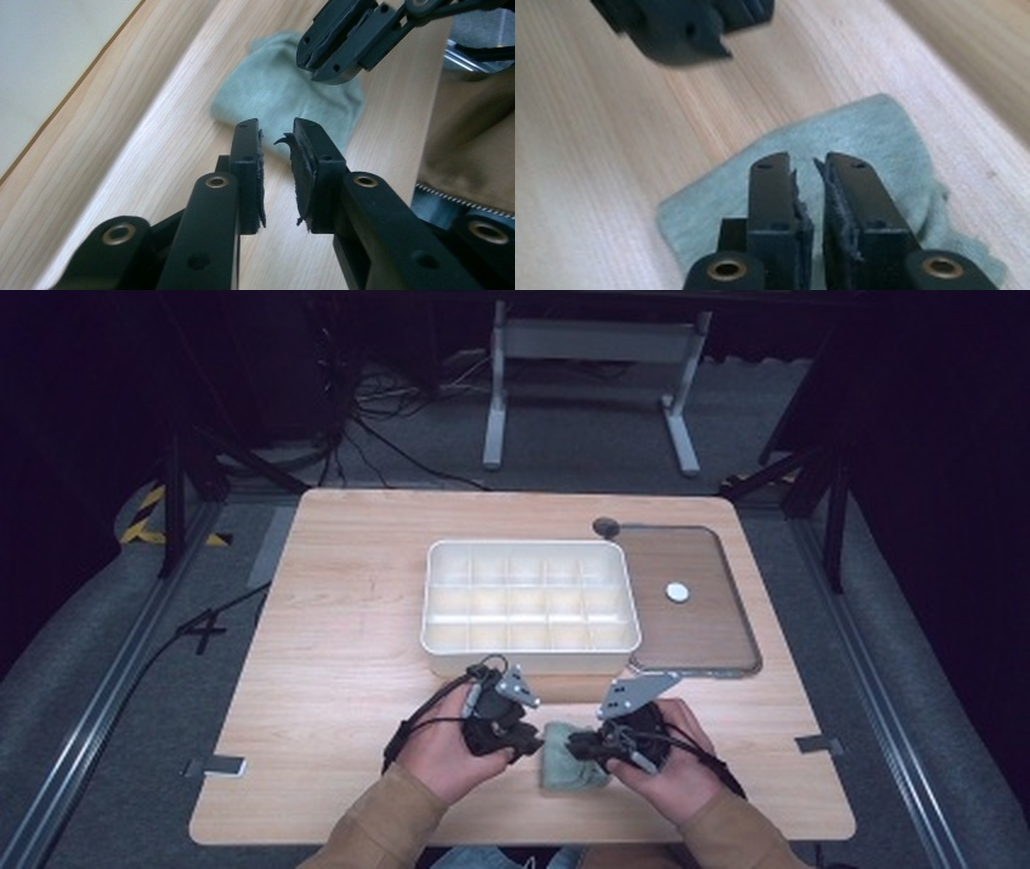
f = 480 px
Would you say point (x=671, y=16) is behind point (x=727, y=74), depth-wise, from the camera's view? (Y/N)

N

Which is nearer in depth, point (x=697, y=57) or point (x=782, y=97)?

point (x=697, y=57)

Given 30 cm, is point (x=600, y=44) nearer the camera than that? (Y/N)

Y

What's the distance from my viewpoint to point (x=754, y=103), in cm?

18.0

So how far away from us is point (x=664, y=234) in this picture, in cm?

15.8

how far apart point (x=697, y=57) and point (x=754, y=103)
Use cm.

7.1

How far are point (x=782, y=97) and point (x=671, y=16) from each other, in cm?

8.1

